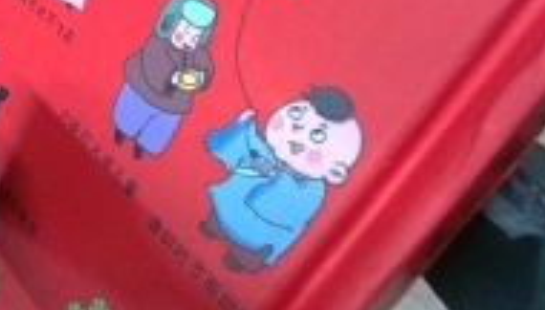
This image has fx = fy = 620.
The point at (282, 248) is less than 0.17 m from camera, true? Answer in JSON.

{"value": true}

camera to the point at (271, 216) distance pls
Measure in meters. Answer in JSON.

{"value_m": 0.071}

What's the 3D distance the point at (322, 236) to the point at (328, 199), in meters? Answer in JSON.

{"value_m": 0.008}

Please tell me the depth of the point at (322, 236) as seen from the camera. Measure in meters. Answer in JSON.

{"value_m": 0.076}

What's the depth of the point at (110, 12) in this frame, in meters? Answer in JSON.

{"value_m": 0.082}

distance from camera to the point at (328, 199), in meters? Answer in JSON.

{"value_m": 0.069}

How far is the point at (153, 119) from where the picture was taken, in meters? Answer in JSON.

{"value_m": 0.078}

